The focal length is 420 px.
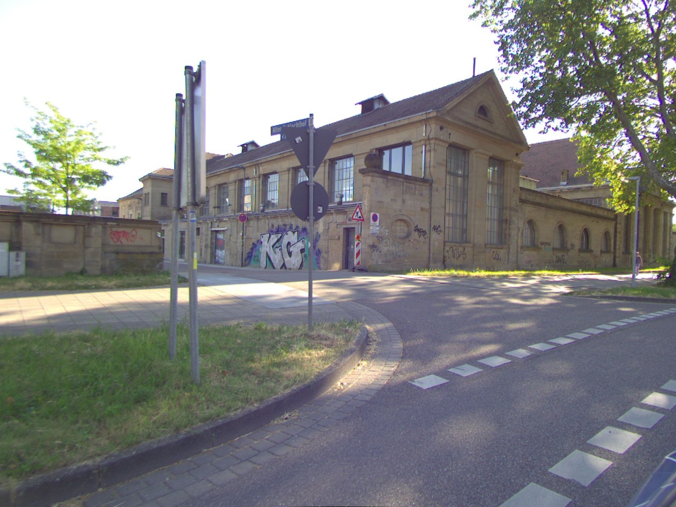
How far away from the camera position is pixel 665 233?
51.3m

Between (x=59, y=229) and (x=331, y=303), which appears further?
(x=59, y=229)

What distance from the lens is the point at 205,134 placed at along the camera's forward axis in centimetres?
365

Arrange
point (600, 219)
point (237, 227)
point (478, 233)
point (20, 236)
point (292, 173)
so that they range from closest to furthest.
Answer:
point (20, 236), point (478, 233), point (237, 227), point (292, 173), point (600, 219)

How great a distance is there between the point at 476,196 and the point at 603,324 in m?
16.7

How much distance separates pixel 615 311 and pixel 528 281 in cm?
695

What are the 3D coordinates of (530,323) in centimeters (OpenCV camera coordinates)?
(371, 130, 806)

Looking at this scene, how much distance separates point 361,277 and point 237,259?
1681cm

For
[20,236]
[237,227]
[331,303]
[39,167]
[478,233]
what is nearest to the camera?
[331,303]

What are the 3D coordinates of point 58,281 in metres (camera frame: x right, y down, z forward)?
(-6.47, 0.62, 9.78)

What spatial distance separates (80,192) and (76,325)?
18961 millimetres

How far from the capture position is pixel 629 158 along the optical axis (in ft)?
105

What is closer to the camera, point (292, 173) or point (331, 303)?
point (331, 303)

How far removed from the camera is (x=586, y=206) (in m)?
35.0

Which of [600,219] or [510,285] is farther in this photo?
[600,219]

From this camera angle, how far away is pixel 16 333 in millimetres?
5601

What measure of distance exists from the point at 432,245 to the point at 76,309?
17.1 metres

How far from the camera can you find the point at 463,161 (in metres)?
23.7

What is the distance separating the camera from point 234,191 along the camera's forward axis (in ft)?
127

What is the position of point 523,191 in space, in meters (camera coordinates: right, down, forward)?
(12.44, -3.99, 27.96)

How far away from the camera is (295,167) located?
3174cm

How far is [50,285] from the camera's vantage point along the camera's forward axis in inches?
359

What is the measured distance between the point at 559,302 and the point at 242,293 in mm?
8182
